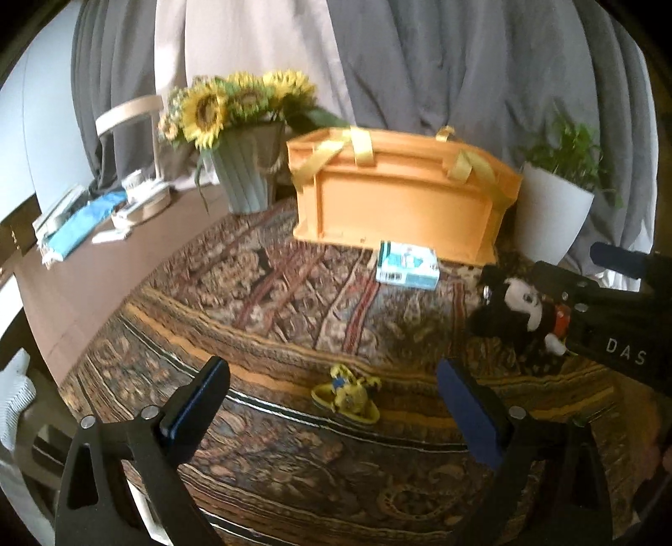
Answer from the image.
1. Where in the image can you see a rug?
(261, 302)
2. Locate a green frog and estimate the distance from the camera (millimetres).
I can't see the green frog here.
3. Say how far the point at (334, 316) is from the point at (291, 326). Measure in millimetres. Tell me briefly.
They're about 45 mm apart.
